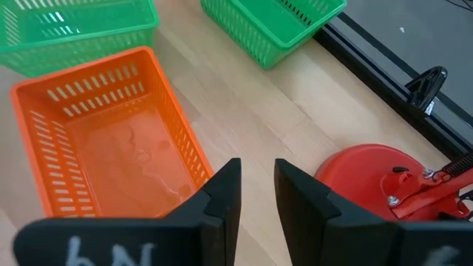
> what in-plane offset gets the end effector aligned with the askew green basket seen at <244, 15> in the wrist cam view
(Unit: cm)
Left 0.2 cm, up 8.3 cm.
> Looking down the gripper's axis, how far ahead of the tips is the askew green basket seen at <244, 15> in cm?
18.2 cm.
> Sideways adjustment for the orange basket seen at <120, 165> in cm?
Left 12.4 cm.
> Forward gap along the gripper's pointing direction between gripper tips and the orange basket seen at <120, 165> in cm?
11.1 cm.
